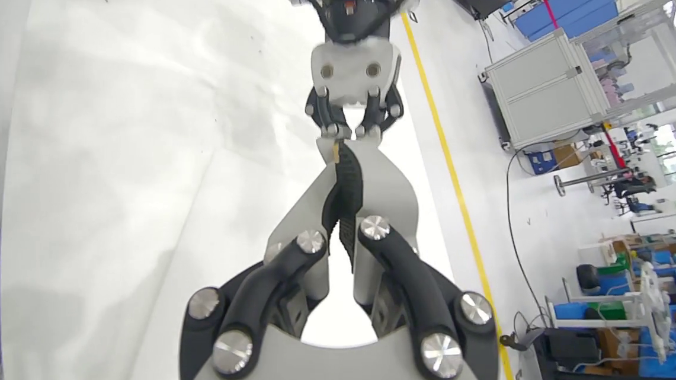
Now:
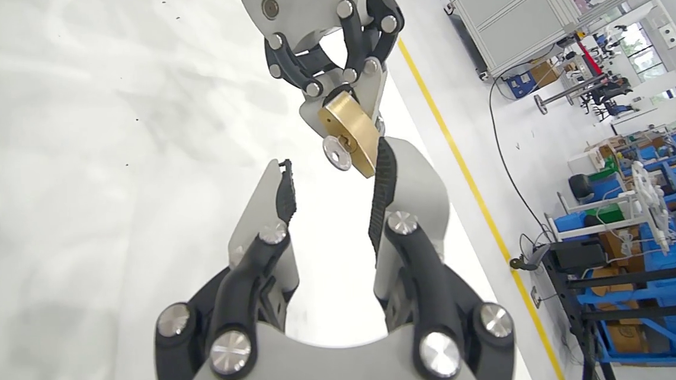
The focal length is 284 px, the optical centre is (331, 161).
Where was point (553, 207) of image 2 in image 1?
[555, 292]
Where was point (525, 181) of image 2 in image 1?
[530, 258]
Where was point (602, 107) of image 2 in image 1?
[624, 201]
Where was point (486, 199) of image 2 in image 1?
[487, 267]
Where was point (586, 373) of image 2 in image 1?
out of view
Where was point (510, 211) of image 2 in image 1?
[509, 286]
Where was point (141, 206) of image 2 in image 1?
[199, 183]
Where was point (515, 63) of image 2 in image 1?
[538, 139]
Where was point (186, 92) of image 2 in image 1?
[249, 107]
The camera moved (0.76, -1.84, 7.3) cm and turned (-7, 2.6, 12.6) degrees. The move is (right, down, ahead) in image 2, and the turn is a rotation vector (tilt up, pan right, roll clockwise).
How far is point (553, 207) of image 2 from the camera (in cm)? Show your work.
Same point in image 1: (555, 292)
Lens distortion: too large to triangulate
Estimated depth ~ 278.2 cm
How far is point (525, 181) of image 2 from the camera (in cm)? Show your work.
Same point in image 1: (530, 258)
Lens distortion: small
With the camera's turn undone = (530, 258) rotated by (7, -2.6, -12.6) degrees = (519, 177)
Disparity in x = 519 - 525 = -6 px, too small to triangulate
Estimated depth ~ 258.2 cm
